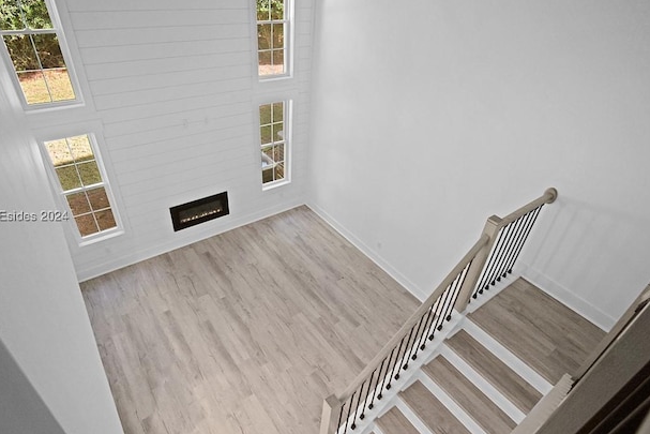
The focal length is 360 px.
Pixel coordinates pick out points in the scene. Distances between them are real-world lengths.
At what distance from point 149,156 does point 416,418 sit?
14.1ft

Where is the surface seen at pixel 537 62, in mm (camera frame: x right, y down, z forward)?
(1831, -1331, 3109)

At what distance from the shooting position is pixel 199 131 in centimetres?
501

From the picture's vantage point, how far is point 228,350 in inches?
168

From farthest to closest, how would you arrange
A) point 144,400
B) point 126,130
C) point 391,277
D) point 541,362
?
point 391,277
point 126,130
point 144,400
point 541,362

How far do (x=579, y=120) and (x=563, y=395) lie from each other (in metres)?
2.14

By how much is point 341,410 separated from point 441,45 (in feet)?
11.7

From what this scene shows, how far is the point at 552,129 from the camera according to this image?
315 cm

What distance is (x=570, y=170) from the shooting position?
313 centimetres

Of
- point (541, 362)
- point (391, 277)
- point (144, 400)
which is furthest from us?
point (391, 277)

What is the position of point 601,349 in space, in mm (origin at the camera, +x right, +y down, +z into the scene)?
(1872, 899, 2430)

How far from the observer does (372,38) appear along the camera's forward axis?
14.8 ft

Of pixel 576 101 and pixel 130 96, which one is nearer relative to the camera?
pixel 576 101

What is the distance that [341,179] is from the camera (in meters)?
5.79

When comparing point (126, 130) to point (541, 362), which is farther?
point (126, 130)

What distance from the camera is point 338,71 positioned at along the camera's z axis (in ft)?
17.0

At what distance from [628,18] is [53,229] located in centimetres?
410

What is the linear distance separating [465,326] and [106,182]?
4.51 m

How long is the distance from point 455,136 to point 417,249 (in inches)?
62.7

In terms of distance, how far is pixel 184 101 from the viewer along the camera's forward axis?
185 inches

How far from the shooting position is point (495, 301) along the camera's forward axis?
3391 millimetres

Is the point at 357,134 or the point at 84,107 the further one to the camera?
the point at 357,134

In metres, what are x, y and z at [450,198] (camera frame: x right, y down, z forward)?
(1.45, -0.21, 4.18)
